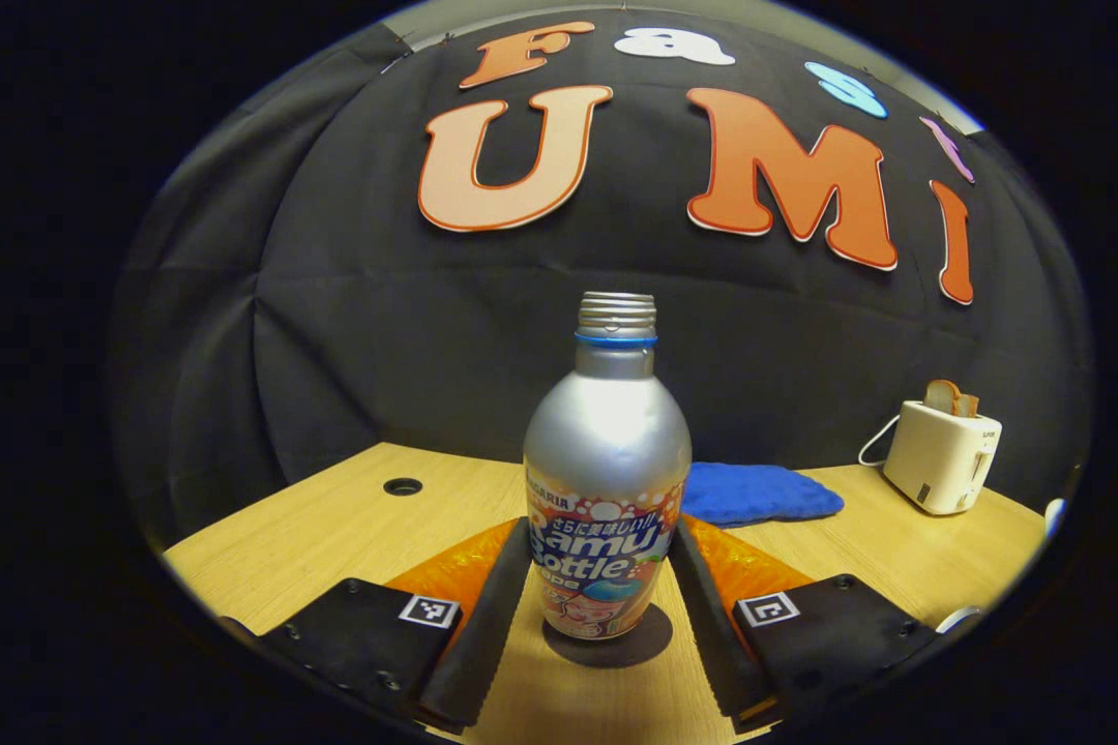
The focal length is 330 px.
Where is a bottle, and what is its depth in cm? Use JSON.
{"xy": [609, 436], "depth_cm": 8.9}
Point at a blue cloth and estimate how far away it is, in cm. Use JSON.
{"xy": [738, 495], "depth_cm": 33.1}
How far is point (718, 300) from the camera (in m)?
0.380
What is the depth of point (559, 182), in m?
0.333
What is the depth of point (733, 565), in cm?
8.6
